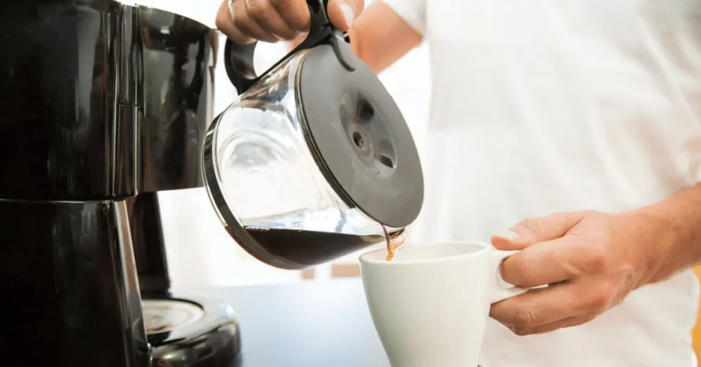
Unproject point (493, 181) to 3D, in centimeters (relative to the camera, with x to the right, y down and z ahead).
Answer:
(16, 0, 62)

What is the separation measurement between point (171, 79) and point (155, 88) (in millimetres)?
17

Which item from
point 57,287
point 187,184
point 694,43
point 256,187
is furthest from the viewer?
point 694,43

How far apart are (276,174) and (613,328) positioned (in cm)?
43

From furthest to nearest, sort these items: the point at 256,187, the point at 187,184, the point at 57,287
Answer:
1. the point at 187,184
2. the point at 256,187
3. the point at 57,287

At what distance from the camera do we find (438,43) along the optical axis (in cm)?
66

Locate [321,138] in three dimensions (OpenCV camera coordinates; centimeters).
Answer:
(-2, -3, 32)

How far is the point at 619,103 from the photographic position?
1.87 feet

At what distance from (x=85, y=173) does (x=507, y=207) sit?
1.47ft

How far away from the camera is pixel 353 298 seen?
0.70 metres

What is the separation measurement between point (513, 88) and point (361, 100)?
277mm

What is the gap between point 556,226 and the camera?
1.42ft

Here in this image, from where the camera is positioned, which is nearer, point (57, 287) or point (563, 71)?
point (57, 287)

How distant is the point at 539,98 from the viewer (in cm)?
60

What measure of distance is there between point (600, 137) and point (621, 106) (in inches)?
1.4

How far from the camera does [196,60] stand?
46cm

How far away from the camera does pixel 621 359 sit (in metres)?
0.59

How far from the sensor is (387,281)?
331 mm

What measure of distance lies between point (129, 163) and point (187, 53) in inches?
5.6

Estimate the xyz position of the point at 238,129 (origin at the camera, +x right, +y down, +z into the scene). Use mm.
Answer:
(-83, -40, 407)

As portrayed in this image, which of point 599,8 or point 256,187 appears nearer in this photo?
point 256,187

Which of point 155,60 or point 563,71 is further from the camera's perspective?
point 563,71

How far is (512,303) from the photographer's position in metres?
0.38
